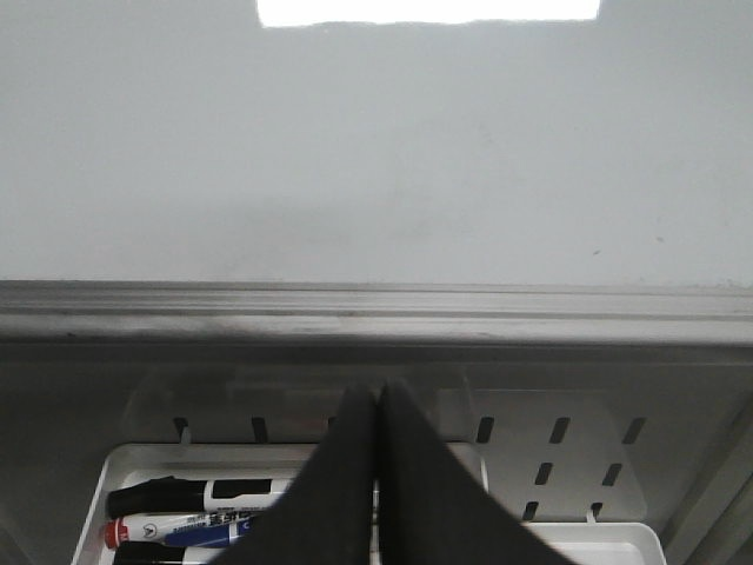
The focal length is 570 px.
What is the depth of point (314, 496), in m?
0.074
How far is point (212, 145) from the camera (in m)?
0.198
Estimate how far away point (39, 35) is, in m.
0.199
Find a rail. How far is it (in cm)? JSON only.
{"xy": [377, 308], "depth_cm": 19.5}
